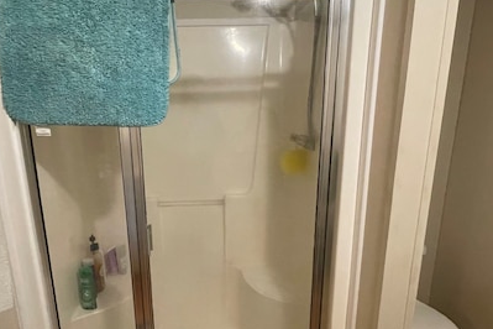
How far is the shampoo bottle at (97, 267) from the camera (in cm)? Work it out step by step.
Endpoints: (92, 234), (103, 290)
Physical span ~ 28.5 cm
Span in the image = sqrt((103 - 92)**2 + (290 - 234)**2) = 57 px
Focal length ~ 340 px
Depth = focal length * physical span / span in the image = 340 * 28.5 / 57 = 170.0 cm
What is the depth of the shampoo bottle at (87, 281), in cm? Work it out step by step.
Endpoints: (85, 258), (88, 310)
Physical span ~ 24.1 cm
Span in the image = sqrt((88 - 85)**2 + (310 - 258)**2) = 52 px
Depth = focal length * physical span / span in the image = 340 * 24.1 / 52 = 157.6 cm
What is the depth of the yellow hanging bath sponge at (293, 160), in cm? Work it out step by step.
Endpoints: (279, 160), (310, 160)
Physical span ~ 16.0 cm
Span in the image = 310 - 279 = 31 px
Depth = focal length * physical span / span in the image = 340 * 16.0 / 31 = 175.5 cm
